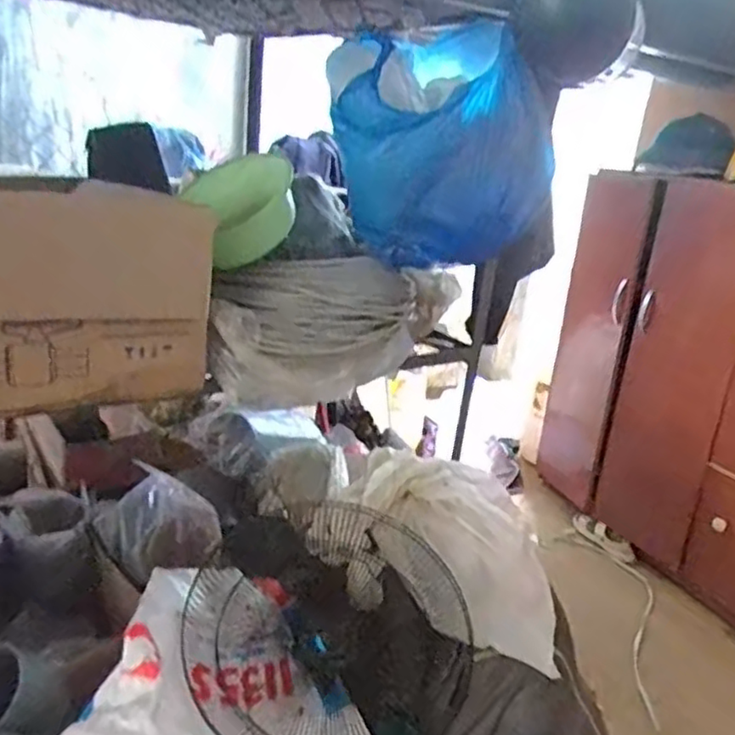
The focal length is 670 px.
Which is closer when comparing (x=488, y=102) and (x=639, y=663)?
(x=488, y=102)

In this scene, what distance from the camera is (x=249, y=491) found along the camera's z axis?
1556 mm

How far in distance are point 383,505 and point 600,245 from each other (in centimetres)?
153.4

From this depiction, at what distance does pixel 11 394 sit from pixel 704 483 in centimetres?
171.4

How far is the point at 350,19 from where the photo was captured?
1324 millimetres

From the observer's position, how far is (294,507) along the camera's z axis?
1.273 m

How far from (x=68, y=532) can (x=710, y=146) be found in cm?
212.4

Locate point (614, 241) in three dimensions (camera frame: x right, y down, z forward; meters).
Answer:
(0.845, -0.430, 2.297)

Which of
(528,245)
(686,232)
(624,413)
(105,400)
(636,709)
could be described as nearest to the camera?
(105,400)

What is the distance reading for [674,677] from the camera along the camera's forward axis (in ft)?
5.229

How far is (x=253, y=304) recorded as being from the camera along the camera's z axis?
1039 millimetres

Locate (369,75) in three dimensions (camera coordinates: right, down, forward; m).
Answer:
(0.003, -0.440, 1.013)

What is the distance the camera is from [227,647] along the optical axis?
1.026m

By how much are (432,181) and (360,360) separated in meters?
0.314

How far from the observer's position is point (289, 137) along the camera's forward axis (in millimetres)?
2772

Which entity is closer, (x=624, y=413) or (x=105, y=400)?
(x=105, y=400)

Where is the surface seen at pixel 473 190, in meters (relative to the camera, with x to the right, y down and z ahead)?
(0.177, -0.294, 1.120)

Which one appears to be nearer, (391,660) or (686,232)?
(391,660)

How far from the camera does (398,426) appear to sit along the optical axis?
2.515 meters

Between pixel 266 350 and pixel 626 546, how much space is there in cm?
145.6

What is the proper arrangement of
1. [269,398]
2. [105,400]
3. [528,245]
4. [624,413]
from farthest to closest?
[624,413], [528,245], [269,398], [105,400]

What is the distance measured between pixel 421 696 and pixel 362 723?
0.105m

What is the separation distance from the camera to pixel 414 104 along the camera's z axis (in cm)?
102.6
